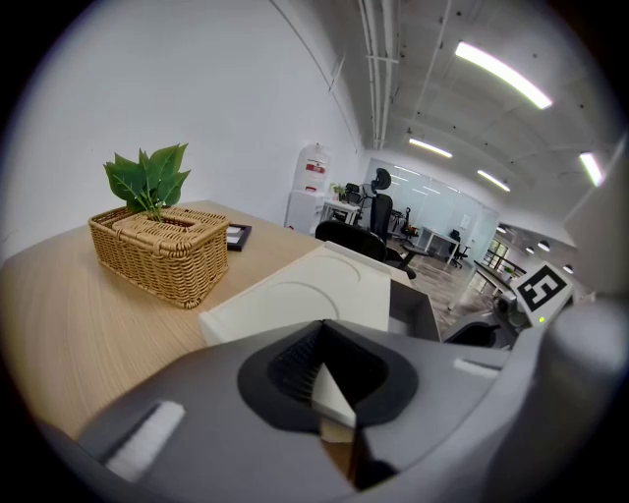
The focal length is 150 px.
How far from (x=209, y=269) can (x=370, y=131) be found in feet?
16.198

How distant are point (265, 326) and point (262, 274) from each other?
0.186 m

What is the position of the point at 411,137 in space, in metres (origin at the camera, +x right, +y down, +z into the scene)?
(2.495, -2.997, 2.940)

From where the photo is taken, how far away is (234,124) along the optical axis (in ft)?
2.006

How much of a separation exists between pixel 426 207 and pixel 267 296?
5.196m

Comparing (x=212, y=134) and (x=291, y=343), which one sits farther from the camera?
(x=212, y=134)

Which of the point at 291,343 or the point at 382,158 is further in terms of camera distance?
the point at 382,158

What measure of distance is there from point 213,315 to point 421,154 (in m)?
5.413

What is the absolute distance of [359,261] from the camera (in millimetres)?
264

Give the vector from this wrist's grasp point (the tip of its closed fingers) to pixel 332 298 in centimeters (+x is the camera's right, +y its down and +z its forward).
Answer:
(1.0, 0.1, 5.2)

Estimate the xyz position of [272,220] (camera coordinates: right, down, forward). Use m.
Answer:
(-0.408, -0.275, 1.323)

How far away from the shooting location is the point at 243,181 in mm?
861

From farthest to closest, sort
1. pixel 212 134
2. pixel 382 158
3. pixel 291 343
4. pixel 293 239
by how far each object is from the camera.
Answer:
1. pixel 382 158
2. pixel 212 134
3. pixel 293 239
4. pixel 291 343

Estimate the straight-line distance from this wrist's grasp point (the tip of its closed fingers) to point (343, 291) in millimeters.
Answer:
73

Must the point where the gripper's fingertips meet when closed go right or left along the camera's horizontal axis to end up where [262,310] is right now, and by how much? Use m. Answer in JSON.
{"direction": "left", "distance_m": 0.055}

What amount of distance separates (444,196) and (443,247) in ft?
5.047

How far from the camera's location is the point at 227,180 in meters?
0.751

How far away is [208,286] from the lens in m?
0.196

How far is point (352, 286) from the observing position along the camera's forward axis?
19.2cm

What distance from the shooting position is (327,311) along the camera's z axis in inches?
5.53

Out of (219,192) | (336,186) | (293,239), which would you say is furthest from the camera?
(336,186)

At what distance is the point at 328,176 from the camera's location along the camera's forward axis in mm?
2202

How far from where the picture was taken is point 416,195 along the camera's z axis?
3.860 m

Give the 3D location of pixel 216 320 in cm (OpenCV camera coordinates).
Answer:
(-7.5, 5.3, 9.3)

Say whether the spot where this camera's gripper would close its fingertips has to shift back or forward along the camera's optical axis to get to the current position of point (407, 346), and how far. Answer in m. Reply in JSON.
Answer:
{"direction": "back", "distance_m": 0.054}

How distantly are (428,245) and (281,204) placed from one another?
4.331m

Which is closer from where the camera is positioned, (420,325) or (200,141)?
(420,325)
